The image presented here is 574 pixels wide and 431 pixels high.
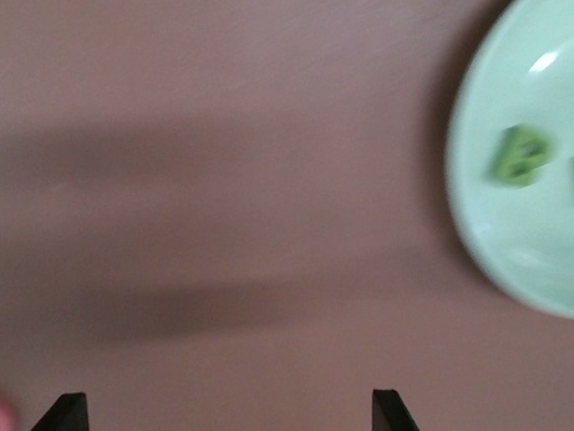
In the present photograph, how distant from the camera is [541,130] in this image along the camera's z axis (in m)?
0.26

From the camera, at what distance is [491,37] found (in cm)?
23.1

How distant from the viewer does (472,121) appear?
25.0cm

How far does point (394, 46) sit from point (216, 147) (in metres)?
0.10

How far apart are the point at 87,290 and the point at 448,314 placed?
21.2 cm

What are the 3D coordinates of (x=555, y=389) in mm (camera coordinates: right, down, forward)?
(172, 112, 314)

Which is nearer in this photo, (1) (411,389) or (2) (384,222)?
(2) (384,222)

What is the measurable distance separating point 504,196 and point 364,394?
14.5cm

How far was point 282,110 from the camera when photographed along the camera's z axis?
0.823 ft

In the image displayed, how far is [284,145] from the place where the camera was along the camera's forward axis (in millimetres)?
256

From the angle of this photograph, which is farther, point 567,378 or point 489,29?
point 567,378

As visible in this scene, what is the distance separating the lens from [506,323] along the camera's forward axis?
29.7 centimetres

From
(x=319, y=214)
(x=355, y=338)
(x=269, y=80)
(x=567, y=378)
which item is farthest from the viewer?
(x=567, y=378)

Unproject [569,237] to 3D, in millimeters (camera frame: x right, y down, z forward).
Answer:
(159, 12, 278)

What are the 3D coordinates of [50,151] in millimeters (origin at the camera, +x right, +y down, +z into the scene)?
(-123, -33, 244)

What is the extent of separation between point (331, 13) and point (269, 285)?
0.15 m

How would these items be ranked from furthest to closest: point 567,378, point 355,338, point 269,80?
point 567,378
point 355,338
point 269,80

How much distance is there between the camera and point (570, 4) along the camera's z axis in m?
0.24

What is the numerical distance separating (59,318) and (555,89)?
0.977 feet

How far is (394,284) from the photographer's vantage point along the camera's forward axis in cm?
28.3

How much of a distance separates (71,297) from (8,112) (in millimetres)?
105

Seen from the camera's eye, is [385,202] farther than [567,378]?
No

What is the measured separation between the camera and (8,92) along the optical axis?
235 mm
